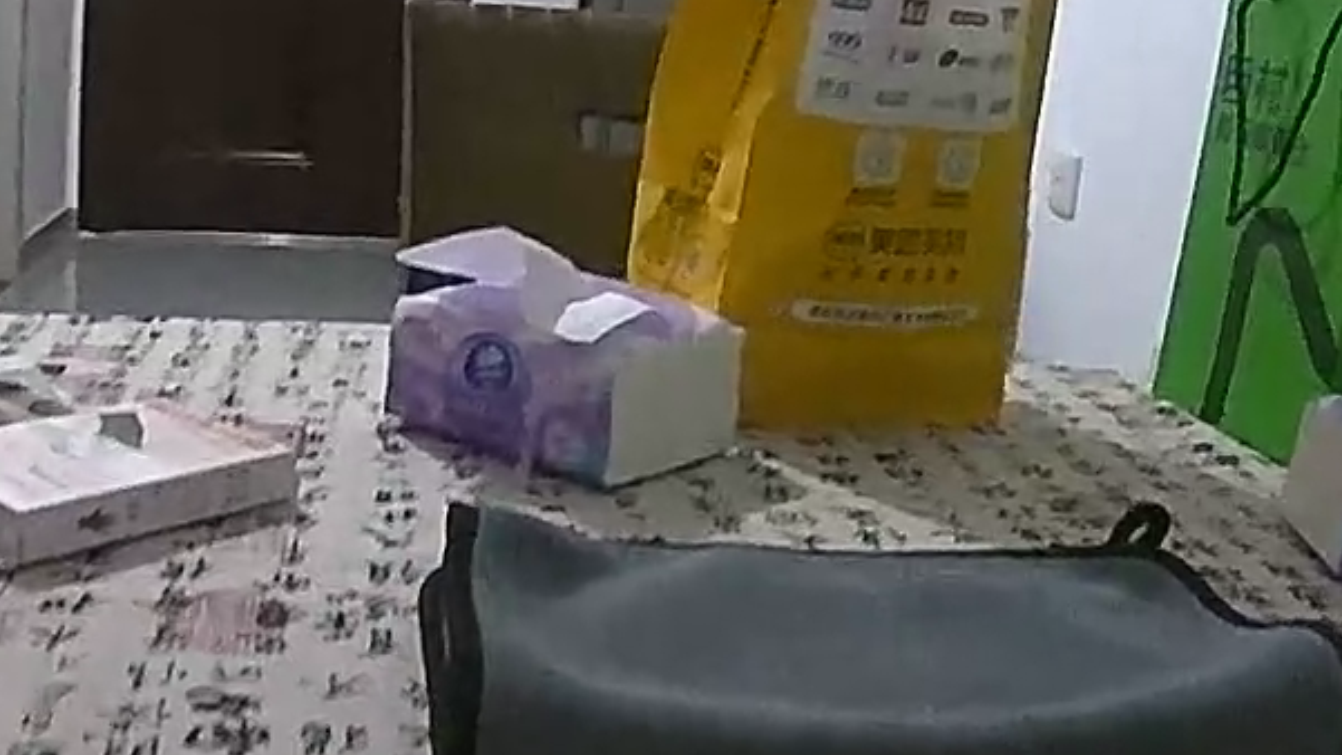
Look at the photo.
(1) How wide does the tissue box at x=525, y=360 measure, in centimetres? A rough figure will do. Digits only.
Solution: 9
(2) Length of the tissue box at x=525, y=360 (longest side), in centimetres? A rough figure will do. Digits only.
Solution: 16
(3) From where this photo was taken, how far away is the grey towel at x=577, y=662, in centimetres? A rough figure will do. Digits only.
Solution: 47
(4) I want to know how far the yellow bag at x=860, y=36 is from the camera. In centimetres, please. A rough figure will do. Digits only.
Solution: 74
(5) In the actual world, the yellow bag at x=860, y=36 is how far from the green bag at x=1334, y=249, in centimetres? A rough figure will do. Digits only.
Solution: 28
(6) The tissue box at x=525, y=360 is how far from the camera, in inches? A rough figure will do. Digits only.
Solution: 28
